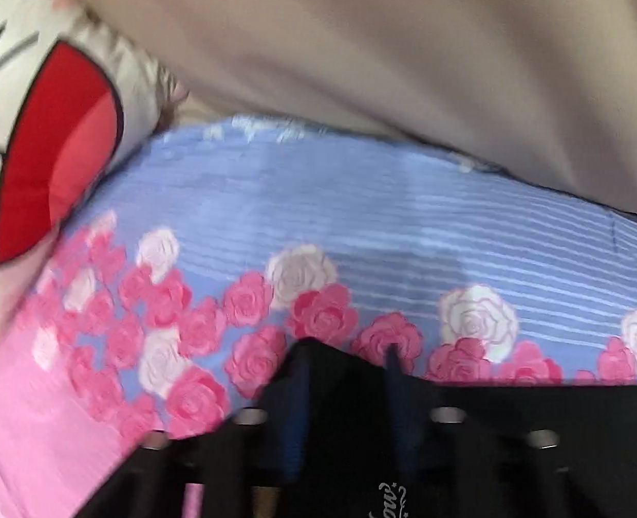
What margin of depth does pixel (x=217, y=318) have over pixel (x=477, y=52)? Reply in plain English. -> Pixel (x=217, y=318) is 4.8cm farther back.
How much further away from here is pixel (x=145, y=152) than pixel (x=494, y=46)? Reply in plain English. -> Just about 16.4cm.
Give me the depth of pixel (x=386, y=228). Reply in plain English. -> Looks like 16.7cm.
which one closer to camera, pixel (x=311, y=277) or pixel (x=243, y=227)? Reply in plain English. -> Pixel (x=311, y=277) is closest.
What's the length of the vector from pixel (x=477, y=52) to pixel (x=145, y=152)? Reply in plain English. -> Roughly 28.3cm.
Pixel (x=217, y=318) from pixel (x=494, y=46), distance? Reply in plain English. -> They're about 18.5cm apart.
